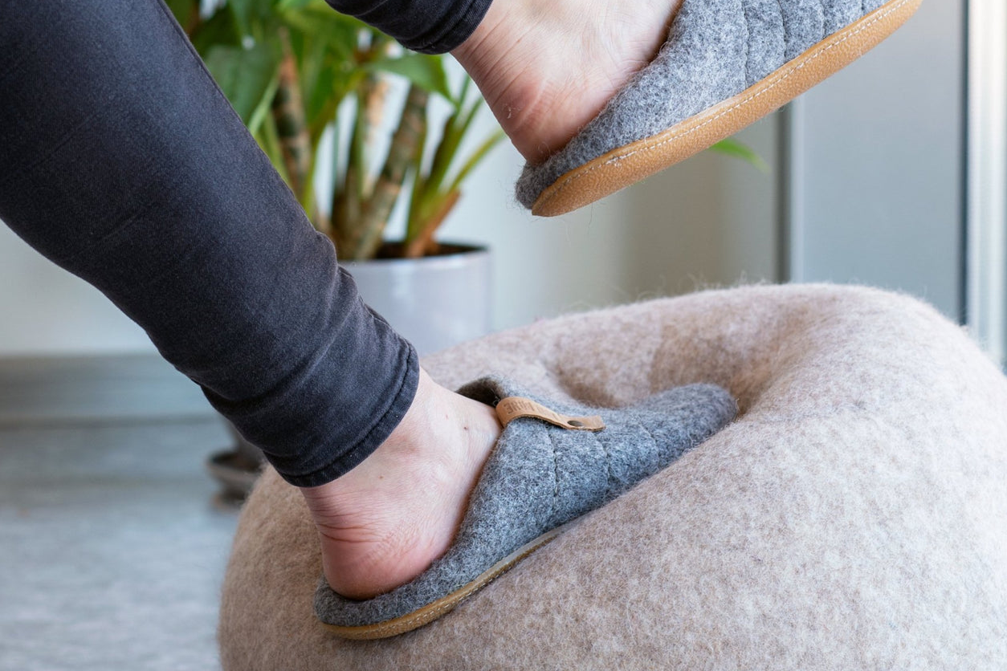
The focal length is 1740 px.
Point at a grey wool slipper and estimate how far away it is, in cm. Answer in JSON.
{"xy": [534, 492], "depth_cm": 94.0}
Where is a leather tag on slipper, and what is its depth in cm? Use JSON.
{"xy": [544, 415], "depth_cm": 98.0}
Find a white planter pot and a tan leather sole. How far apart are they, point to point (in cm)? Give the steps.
White planter pot: at (430, 295), depth ≈ 173.6 cm
Tan leather sole: at (724, 111), depth ≈ 93.0 cm
Difference in the image plane ≈ 23.9 cm
Depth difference = 173.6 - 93.0 = 80.6 cm
Straight-line distance = √(difference in the image plane² + depth difference²) = √(23.9² + 80.6²) = 84.1 cm
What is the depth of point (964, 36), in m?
1.866
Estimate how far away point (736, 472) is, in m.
0.934
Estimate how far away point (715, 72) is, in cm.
92.3
